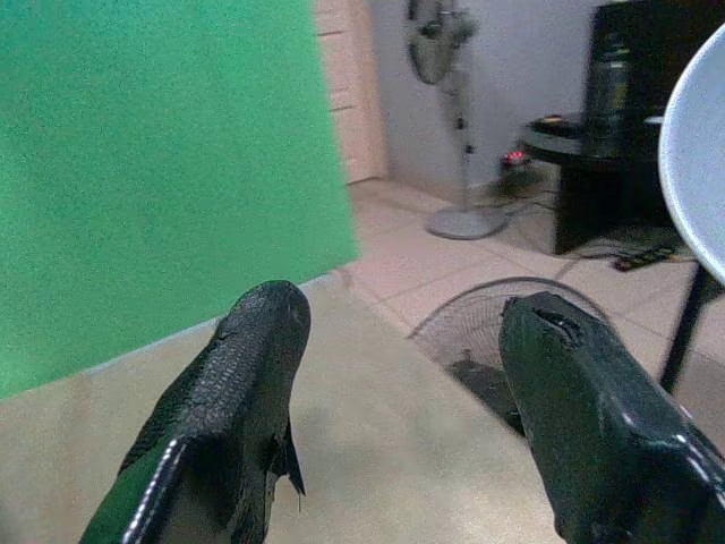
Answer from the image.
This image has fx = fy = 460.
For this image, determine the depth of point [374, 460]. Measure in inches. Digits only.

9.2

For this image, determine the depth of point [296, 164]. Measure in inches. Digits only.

14.3

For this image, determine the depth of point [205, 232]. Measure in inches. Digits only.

13.7

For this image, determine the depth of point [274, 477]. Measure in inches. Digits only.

3.1

